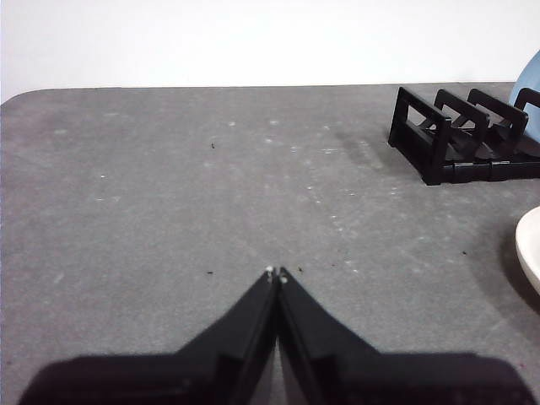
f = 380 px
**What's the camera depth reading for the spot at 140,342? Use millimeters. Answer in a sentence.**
In camera coordinates, the spot at 140,342 has a depth of 251 mm.

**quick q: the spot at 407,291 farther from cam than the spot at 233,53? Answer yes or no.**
No.

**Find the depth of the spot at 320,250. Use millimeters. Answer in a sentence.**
The depth at the spot at 320,250 is 335 mm.

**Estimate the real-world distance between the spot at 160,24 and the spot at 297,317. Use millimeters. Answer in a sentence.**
The 3D distance between the spot at 160,24 and the spot at 297,317 comes to 717 mm.

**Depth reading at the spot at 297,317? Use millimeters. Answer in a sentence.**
Seen from the camera, the spot at 297,317 lies at a depth of 94 mm.

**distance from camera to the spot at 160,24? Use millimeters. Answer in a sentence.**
The depth at the spot at 160,24 is 686 mm.

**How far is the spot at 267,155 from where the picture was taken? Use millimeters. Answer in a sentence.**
From the viewpoint of this photo, the spot at 267,155 is 497 mm away.

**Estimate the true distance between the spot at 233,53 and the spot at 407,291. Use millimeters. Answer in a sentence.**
Taking depth into account, the spot at 233,53 and the spot at 407,291 are 589 mm apart.

